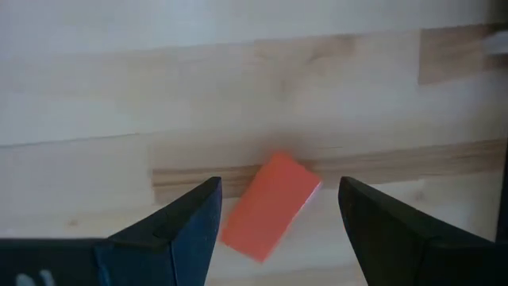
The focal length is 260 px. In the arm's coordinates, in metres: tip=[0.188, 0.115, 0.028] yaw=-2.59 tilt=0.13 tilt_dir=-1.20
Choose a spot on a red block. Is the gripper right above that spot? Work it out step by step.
Red block: at (271, 206)
Where the gripper would land: (275, 164)
Error right in the image ≈ -0.003 m
Error up in the image ≈ -0.022 m
Image right, in the arm's axes = (cos(yaw), sin(yaw)) = (cos(-2.59), sin(-2.59)) = (-0.852, -0.524)
Image up, in the arm's axes = (-sin(yaw), cos(yaw)) = (0.524, -0.852)
Move = error right × image right + error up × image up = -0.003 × (-0.852, -0.524) + (-0.022) × (0.524, -0.852) = (-0.009, 0.020) m
Target = tip + move = (0.188, 0.115) + (-0.009, 0.020) = (0.179, 0.135) m
Distance to move = √((-0.009)² + 0.020²) = 0.022 m
Lined up (within 0.02 m)? 0.022 ≥ 0.02, so no
